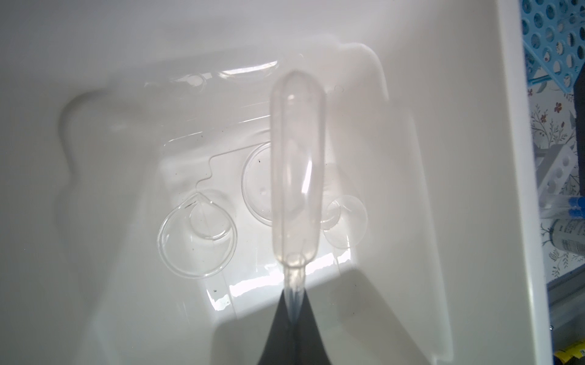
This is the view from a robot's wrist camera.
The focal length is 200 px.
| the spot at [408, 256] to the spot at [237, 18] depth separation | 92 mm |
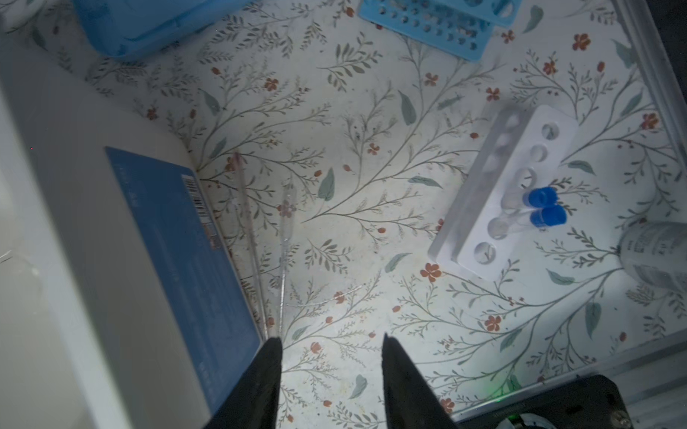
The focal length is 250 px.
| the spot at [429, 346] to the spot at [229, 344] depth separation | 62 mm |
